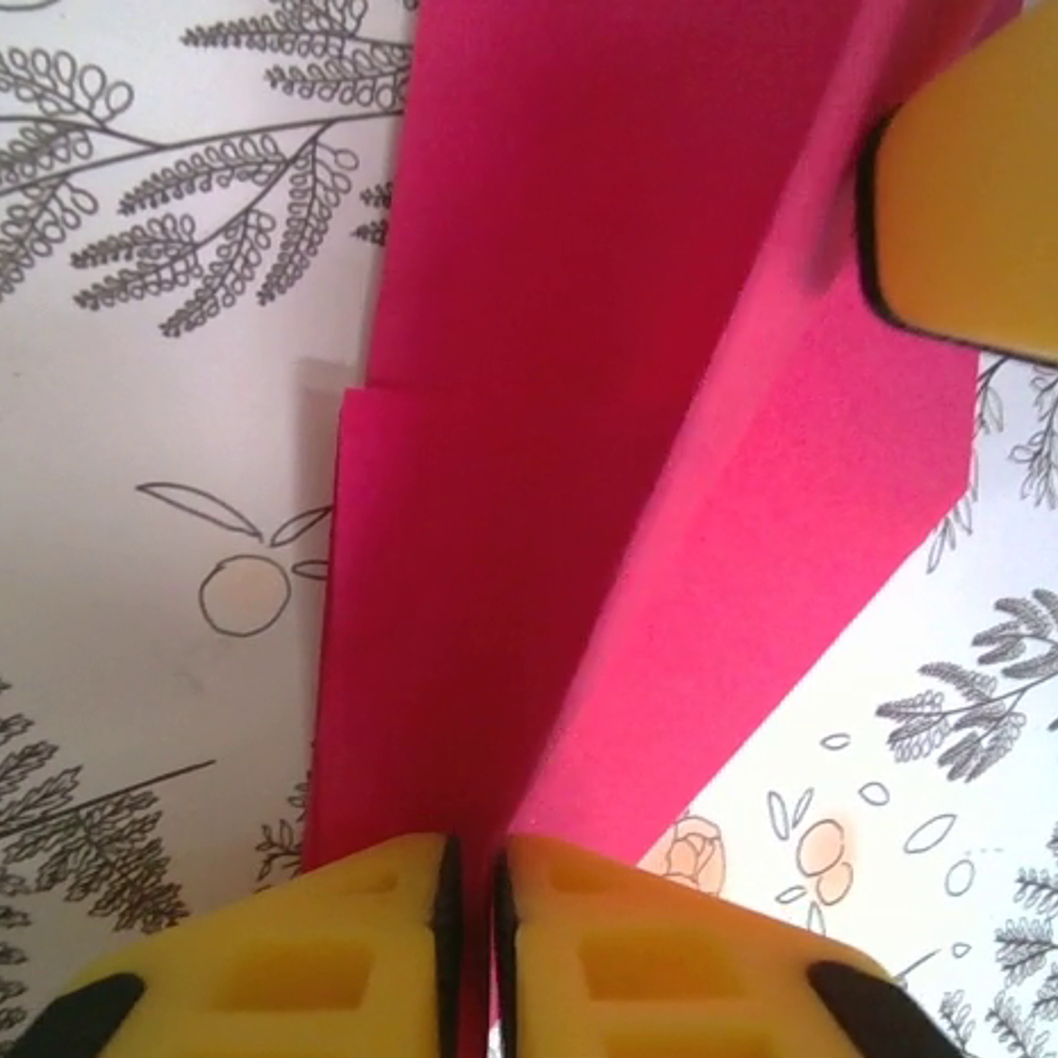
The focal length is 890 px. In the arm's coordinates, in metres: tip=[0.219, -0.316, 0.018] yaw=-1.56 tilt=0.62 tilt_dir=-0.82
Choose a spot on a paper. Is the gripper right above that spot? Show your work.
Paper: at (601, 456)
Where the gripper would land: (461, 859)
Error right in the image ≈ 0.008 m
Error up in the image ≈ 0.044 m
Image right, in the arm's axes = (cos(yaw), sin(yaw)) = (cos(-1.56), sin(-1.56)) = (0.011, -1.000)
Image up, in the arm's axes = (-sin(yaw), cos(yaw)) = (1.000, 0.011)
Move = error right × image right + error up × image up = 0.008 × (0.011, -1.000) + 0.044 × (1.000, 0.011) = (0.044, -0.008) m
Goal = tip + move = (0.219, -0.316) + (0.044, -0.008) = (0.263, -0.324) m
Length of the move = √(0.044² + (-0.008)²) = 0.045 m
Lined up (within 0.02 m)? 0.045 ≥ 0.02, so no
